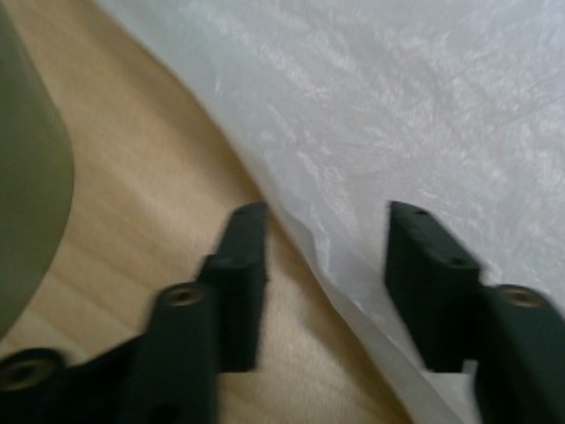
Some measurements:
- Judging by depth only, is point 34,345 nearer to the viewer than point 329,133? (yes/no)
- yes
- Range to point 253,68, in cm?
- Approximately 15.8 cm.
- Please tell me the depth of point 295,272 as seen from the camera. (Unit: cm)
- The depth is 11.6 cm.
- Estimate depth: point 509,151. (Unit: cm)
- Looks like 14.0 cm.
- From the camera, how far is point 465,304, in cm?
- Estimated at 7.0 cm.
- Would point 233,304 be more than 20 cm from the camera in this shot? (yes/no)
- no
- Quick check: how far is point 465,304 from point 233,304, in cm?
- About 4.3 cm, straight-line.
